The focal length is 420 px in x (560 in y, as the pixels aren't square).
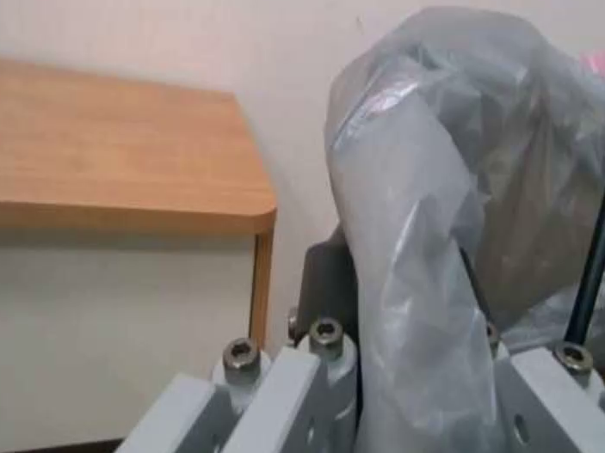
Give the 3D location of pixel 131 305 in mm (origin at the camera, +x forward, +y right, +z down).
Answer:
(313, -123, 43)

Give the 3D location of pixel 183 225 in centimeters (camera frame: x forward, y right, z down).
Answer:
(28.5, -7.8, -0.1)

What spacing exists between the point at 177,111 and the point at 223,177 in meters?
0.167

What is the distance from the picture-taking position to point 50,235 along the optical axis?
0.282m

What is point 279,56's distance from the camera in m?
0.601

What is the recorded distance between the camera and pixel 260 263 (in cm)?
32.9

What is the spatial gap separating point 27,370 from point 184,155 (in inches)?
6.47

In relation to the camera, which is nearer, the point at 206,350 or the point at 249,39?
the point at 206,350

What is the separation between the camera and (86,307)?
0.305 m

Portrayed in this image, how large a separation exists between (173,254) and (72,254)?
0.063m

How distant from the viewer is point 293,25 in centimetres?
59.3

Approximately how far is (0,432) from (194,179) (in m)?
0.195

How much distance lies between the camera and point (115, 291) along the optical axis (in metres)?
0.307

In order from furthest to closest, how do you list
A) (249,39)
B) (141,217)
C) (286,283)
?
(286,283), (249,39), (141,217)

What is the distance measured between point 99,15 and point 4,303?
345 millimetres

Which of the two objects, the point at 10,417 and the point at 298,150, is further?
the point at 298,150

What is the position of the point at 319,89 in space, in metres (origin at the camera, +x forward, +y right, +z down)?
(0.627, 0.026, -0.154)

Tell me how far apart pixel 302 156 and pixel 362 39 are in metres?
0.160

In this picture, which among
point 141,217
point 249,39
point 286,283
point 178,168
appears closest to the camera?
point 141,217

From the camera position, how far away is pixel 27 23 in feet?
1.722

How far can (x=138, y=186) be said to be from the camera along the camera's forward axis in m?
0.302

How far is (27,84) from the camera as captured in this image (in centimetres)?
45.9
